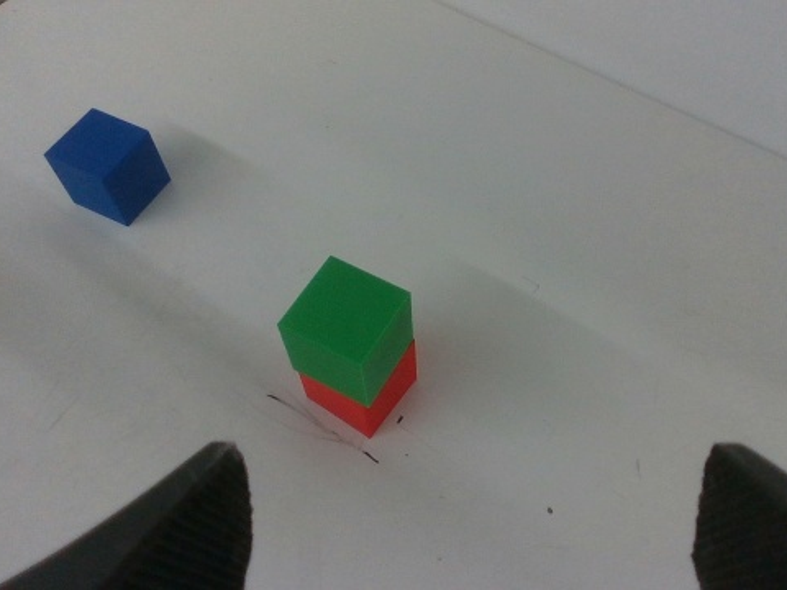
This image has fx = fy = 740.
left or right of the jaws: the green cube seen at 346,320 left
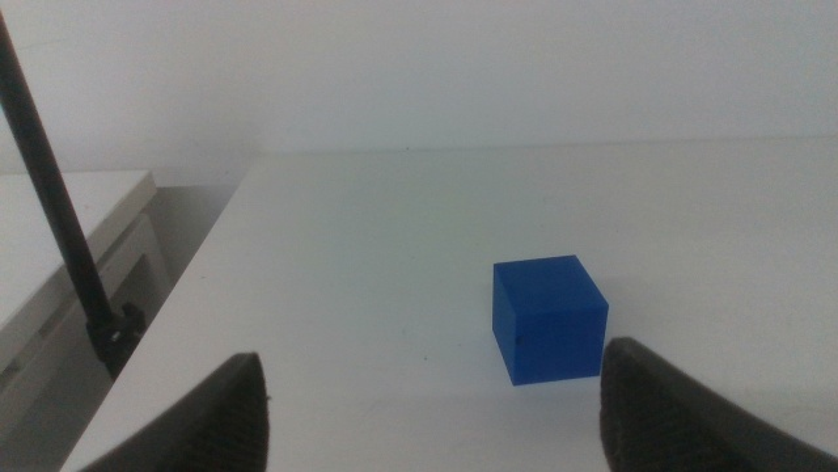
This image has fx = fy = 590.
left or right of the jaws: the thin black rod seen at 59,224 left
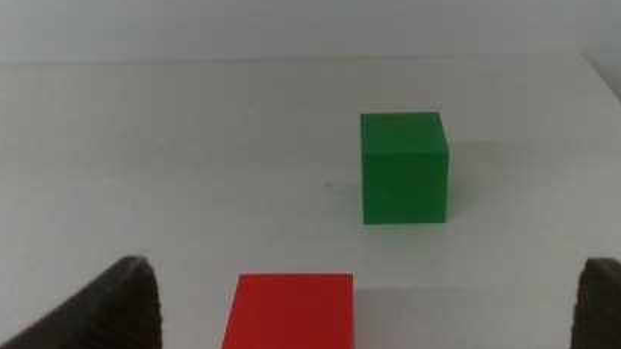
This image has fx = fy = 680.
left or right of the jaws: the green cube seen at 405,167 right
